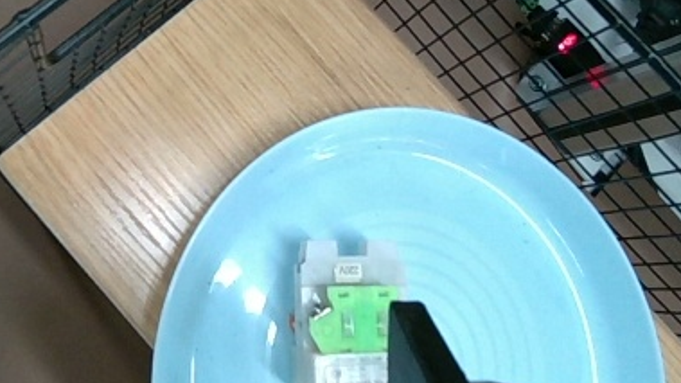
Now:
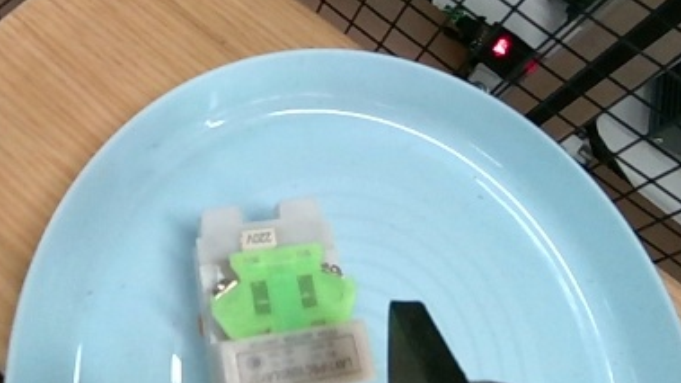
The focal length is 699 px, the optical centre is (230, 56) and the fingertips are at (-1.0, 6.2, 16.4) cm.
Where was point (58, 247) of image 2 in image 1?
[195, 252]
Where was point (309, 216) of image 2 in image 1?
[390, 256]
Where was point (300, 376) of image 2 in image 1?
out of view
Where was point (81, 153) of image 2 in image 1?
[210, 166]
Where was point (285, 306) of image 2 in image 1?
[364, 333]
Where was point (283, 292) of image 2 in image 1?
[364, 322]
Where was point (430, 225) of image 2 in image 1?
[479, 260]
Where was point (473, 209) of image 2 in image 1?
[518, 252]
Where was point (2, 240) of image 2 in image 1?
[145, 231]
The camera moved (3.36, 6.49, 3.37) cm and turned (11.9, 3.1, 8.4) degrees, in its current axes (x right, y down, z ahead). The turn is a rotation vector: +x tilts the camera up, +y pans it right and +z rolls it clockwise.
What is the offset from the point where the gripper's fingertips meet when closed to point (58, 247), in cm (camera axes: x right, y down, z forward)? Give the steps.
In image 1: (195, 252)
Lens distortion: small
Corrected for the turn = (195, 252) rotated by (-11.9, -3.1, -8.4) degrees = (195, 428)
Shift in y = 428 - 247 = 181 px
Pixels from centre = 428 - 56 = 372 px
Depth = (focal length · move down - pixels from centre · move ahead) / shift = (699 · 6.49 - 372 · 3.37) / 181 = (4536.51 - 1253.64) / 181 = 3282.87 / 181 = 18.1 cm
Right of the camera = (x - centre x) · depth / focal length = (58 - 230) · 18.1 / 699 = -4.5 cm
Down from the camera = (y - centre y) · depth / focal length = (247 - 56) · 18.1 / 699 = 4.9 cm
From the fingertips = (right, down, depth) - fingertips = (-4.5, 4.9, 18.1) - (-1.0, 6.2, 16.4) = (-3.5, -1.3, 1.7) cm
Between the fingers? no
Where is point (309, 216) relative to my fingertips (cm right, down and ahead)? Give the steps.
In image 1: (390, 256)
Lens distortion: small
Corrected for the turn = (390, 256) rotated by (-11.9, -3.1, -8.4) degrees = (403, 396)
Shift in y = 396 - 216 = 180 px
Pixels from centre = 396 - 56 = 340 px
Depth = (focal length · move down - pixels from centre · move ahead) / shift = (699 · 6.49 - 340 · 3.37) / 180 = (4536.51 - 1145.8) / 180 = 3390.71 / 180 = 18.8 cm
Right of the camera = (x - centre x) · depth / focal length = (309 - 230) · 18.8 / 699 = 2.1 cm
Down from the camera = (y - centre y) · depth / focal length = (216 - 56) · 18.8 / 699 = 4.3 cm
From the fingertips = (right, down, depth) - fingertips = (2.1, 4.3, 18.8) - (-1.0, 6.2, 16.4) = (3.1, -1.9, 2.4) cm
Between the fingers? no
